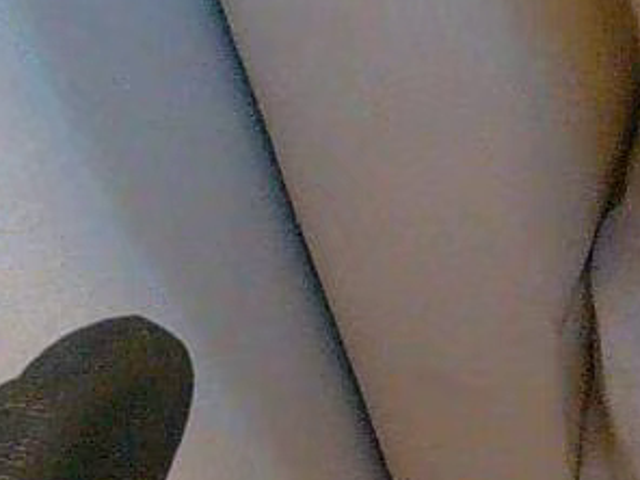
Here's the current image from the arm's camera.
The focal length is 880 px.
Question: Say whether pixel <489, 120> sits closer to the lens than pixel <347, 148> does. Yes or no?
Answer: Yes.

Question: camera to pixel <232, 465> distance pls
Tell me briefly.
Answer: Along the camera's viewing axis, pixel <232, 465> is 0.428 metres out.

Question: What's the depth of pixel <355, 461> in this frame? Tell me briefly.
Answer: Along the camera's viewing axis, pixel <355, 461> is 0.539 metres out.

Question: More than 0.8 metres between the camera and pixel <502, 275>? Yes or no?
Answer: No.

